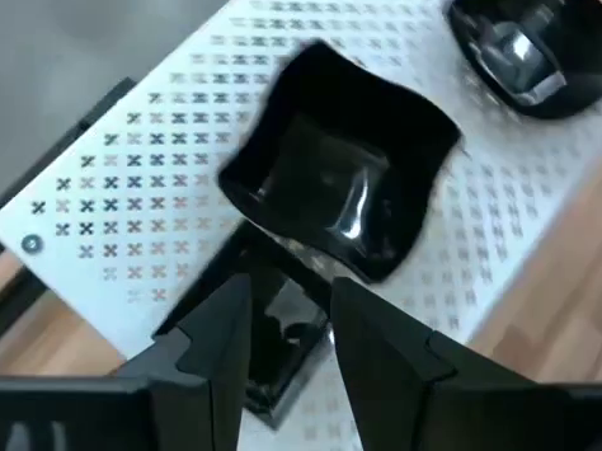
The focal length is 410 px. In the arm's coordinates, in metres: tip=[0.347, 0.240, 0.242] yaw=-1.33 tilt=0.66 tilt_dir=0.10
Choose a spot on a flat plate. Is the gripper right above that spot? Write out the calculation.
Flat plate: at (278, 356)
Spot straight below the gripper: (262, 322)
Offset right in the picture ≈ 0.008 m
Offset up in the picture ≈ -0.015 m
Picture right, in the arm's axes = (cos(yaw), sin(yaw)) = (cos(-1.33), sin(-1.33)) = (0.238, -0.971)
Picture up, in the arm's axes = (-sin(yaw), cos(yaw)) = (0.971, 0.238)
Move = offset right × picture right + offset up × picture up = 0.008 × (0.238, -0.971) + (-0.015) × (0.971, 0.238) = (-0.013, -0.011) m
New position = tip + move = (0.347, 0.240) + (-0.013, -0.011) = (0.334, 0.229) m
Distance to move = √((-0.013)² + (-0.011)²) = 0.017 m
Lined up (within 0.02 m)? 0.017 < 0.02, so yes
